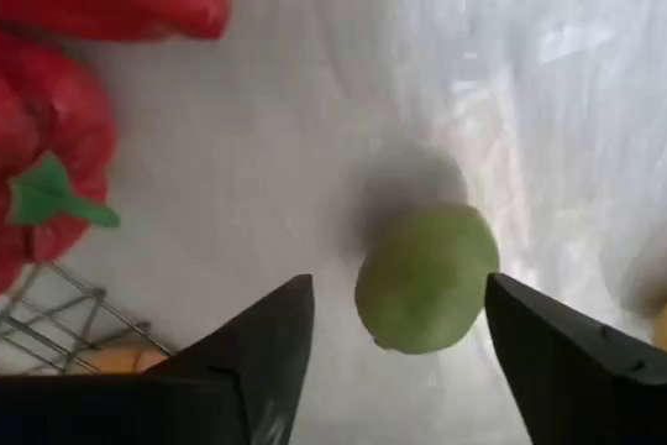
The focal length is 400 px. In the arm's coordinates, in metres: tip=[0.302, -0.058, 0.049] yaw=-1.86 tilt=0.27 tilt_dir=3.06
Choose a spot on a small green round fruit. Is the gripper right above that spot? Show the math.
Small green round fruit: pixel (426, 277)
Going straight down, the gripper lands at: (378, 184)
Gap right in the picture ≈ 0.012 m
Gap up in the picture ≈ -0.010 m
Picture right, in the arm's axes = (cos(yaw), sin(yaw)) = (cos(-1.86), sin(-1.86)) = (-0.285, -0.958)
Picture up, in the arm's axes = (-sin(yaw), cos(yaw)) = (0.958, -0.285)
Move = gap right × picture right + gap up × picture up = 0.012 × (-0.285, -0.958) + (-0.010) × (0.958, -0.285) = (-0.013, -0.009) m
Goal = tip + move = (0.302, -0.058) + (-0.013, -0.009) = (0.289, -0.067) m
Length of the move = √((-0.013)² + (-0.009)²) = 0.016 m
Lined up (within 0.02 m)? 0.016 < 0.02, so yes
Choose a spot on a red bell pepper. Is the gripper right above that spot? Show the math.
Red bell pepper: pixel (19, 147)
Going straight down, the gripper lands at: (378, 184)
Gap right in the picture ≈ -0.086 m
Gap up in the picture ≈ 0.042 m
Picture right, in the arm's axes = (cos(yaw), sin(yaw)) = (cos(-1.86), sin(-1.86)) = (-0.285, -0.958)
Picture up, in the arm's axes = (-sin(yaw), cos(yaw)) = (0.958, -0.285)
Move = gap right × picture right + gap up × picture up = -0.086 × (-0.285, -0.958) + 0.042 × (0.958, -0.285) = (0.065, 0.070) m
Goal = tip + move = (0.302, -0.058) + (0.065, 0.070) = (0.367, 0.012) m
Length of the move = √(0.065² + 0.070²) = 0.096 m
Lined up (within 0.02 m)? 0.096 ≥ 0.02, so no
